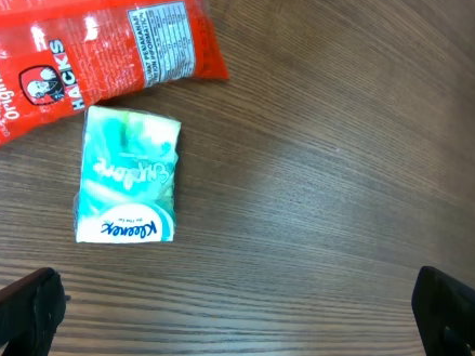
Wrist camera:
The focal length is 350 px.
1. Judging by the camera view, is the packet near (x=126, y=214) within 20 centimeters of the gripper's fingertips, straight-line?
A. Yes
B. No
A
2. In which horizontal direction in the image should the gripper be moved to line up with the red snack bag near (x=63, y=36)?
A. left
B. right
A
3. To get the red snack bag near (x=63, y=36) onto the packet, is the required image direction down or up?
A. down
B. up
A
